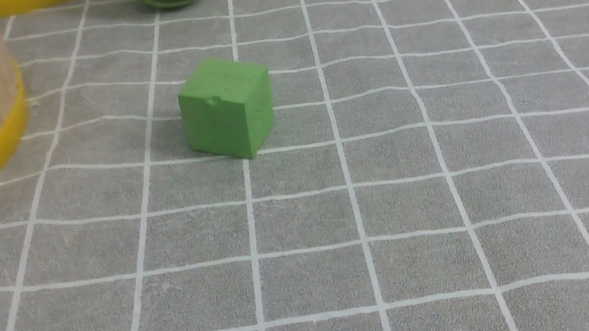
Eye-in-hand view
Q: Set the gripper width for the green cube: how wide is it in inches?
A: 2
